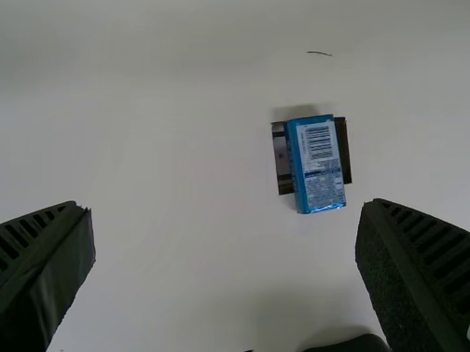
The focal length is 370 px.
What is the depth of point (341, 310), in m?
0.324
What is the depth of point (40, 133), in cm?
25.3
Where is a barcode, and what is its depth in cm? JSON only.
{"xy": [319, 144], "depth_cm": 29.1}
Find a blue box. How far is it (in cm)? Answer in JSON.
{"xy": [317, 175], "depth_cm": 29.0}
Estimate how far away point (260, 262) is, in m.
0.301
